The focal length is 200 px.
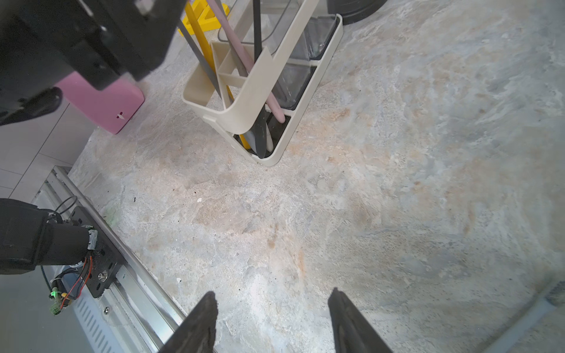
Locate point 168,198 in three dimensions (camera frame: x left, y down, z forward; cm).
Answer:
(18.3, 1.8, 34.5)

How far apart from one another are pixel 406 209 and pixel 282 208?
0.139 metres

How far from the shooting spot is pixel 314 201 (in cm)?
24.6

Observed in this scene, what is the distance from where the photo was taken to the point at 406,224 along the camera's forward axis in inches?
7.99

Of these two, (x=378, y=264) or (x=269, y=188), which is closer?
(x=378, y=264)

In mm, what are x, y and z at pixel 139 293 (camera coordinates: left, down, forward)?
(209, 154, 309)

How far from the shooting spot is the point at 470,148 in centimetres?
20.1

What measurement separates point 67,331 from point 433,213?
0.577 metres

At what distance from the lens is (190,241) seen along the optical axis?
11.86 inches

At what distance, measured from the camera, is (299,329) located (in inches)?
8.41

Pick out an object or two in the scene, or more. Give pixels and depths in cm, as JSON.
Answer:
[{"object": "toothbrush holder", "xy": [253, 100], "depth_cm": 19.4}, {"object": "pink block", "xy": [100, 100], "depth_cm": 41.8}]

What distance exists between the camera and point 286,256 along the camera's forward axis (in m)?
0.240

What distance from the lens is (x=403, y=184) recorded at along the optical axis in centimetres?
21.5

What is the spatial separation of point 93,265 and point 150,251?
124 mm

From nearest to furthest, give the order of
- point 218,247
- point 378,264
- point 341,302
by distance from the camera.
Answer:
point 341,302, point 378,264, point 218,247

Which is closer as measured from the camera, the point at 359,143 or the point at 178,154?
the point at 359,143

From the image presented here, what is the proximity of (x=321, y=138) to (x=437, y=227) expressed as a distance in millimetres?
155

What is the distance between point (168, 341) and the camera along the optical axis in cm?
6.4
